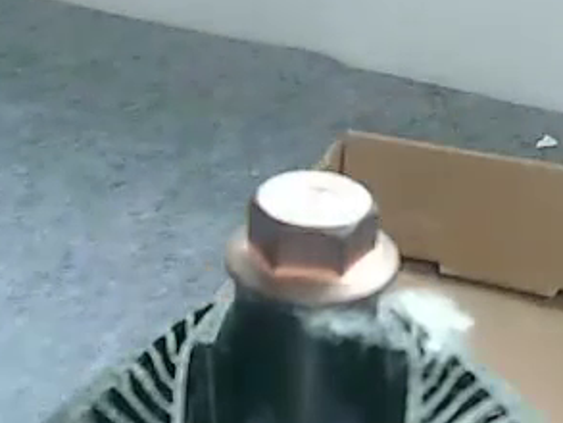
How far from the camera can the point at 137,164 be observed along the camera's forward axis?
466 millimetres

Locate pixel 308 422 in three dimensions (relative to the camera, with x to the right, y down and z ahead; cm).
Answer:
(0.4, 2.7, 11.5)

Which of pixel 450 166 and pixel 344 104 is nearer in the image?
pixel 450 166

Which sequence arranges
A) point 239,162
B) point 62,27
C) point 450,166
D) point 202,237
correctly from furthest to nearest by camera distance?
point 62,27, point 239,162, point 202,237, point 450,166

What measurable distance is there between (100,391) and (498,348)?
0.253m

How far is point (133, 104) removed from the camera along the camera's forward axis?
0.516 metres

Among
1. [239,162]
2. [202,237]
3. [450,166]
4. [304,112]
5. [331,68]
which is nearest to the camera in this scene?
[450,166]

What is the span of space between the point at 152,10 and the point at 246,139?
0.593 feet

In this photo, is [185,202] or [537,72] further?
[537,72]

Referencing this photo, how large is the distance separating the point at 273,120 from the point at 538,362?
0.715ft

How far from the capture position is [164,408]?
103 millimetres

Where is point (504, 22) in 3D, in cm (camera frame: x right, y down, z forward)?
(12.1, -10.3, 45.9)

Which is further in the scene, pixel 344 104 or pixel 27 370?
pixel 344 104

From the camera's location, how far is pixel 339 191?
0.111 m

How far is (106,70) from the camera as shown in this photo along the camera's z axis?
1.814 ft

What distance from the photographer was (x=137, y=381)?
10.6 cm

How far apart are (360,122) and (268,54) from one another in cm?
10.3

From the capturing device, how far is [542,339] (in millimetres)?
334

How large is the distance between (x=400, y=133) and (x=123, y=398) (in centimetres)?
37.2

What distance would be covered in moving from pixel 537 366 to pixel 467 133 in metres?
0.163

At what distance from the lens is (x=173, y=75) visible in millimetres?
539

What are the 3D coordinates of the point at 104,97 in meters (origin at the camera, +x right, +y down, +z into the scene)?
(-0.105, -0.069, 0.526)

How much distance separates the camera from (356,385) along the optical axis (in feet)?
0.376
